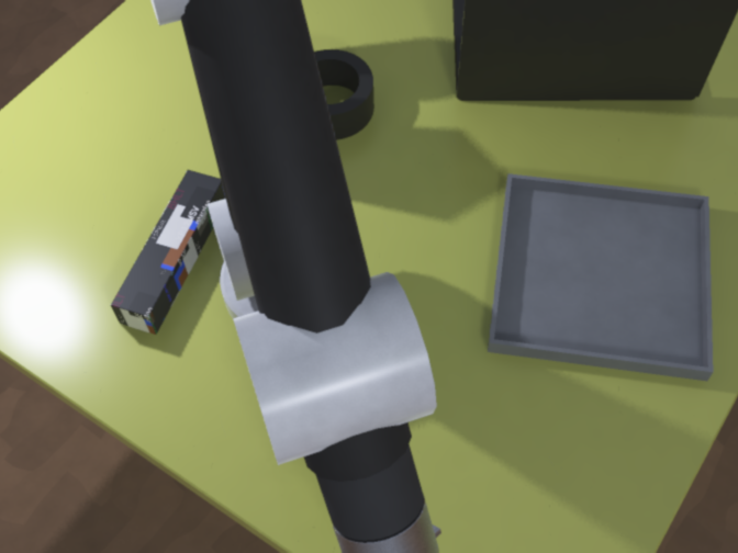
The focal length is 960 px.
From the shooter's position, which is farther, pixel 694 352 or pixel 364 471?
pixel 694 352

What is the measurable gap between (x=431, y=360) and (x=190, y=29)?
52.4 centimetres

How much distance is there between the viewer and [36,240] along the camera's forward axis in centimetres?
114.6

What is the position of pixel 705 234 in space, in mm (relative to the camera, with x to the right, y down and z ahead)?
(385, -48, 1099)

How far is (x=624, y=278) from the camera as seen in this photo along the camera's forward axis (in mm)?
1093

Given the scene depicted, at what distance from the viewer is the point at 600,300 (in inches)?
42.49

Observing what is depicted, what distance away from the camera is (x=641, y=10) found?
1.084 metres

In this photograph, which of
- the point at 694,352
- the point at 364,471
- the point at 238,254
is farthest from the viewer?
the point at 694,352

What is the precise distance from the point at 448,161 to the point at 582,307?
0.835ft

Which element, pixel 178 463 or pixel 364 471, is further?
pixel 178 463

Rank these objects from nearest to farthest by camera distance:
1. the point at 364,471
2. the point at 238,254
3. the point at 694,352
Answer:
the point at 364,471 < the point at 238,254 < the point at 694,352

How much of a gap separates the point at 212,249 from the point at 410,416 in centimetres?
53.1

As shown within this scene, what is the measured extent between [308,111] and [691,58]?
0.698 m

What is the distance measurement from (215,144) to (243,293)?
351 mm

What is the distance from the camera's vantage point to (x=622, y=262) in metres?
1.104

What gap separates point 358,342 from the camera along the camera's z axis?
632 mm

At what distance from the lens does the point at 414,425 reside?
39.74 inches

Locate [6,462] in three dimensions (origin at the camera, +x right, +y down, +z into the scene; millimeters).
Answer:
(-655, 336, 1748)

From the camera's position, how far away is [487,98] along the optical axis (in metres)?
1.235

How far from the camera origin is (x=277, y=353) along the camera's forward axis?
0.628 m

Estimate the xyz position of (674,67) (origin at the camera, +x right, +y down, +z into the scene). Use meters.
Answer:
(0.373, -0.255, 1.173)

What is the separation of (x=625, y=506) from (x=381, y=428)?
1.318 feet
